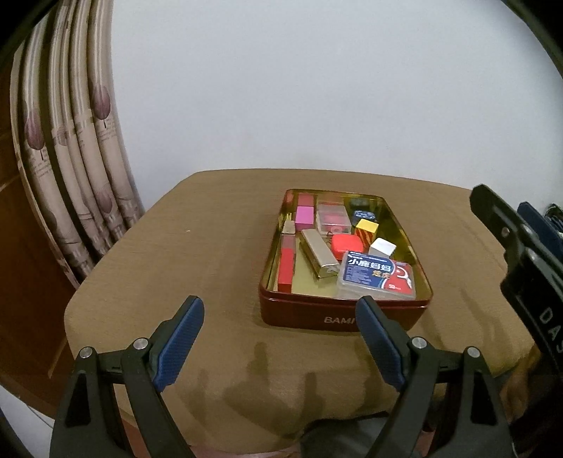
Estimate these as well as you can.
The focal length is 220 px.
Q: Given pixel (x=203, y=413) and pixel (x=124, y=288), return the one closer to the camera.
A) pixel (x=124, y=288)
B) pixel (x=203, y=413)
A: B
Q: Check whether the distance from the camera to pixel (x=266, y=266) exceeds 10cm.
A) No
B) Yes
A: B
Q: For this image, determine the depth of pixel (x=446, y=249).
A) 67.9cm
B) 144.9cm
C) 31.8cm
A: C
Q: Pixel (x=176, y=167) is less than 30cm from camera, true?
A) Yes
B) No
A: B
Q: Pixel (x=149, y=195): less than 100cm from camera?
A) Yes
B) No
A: A
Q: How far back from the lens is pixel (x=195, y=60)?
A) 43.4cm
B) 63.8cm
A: A
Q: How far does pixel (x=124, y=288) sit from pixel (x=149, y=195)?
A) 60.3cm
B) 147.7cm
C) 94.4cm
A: A
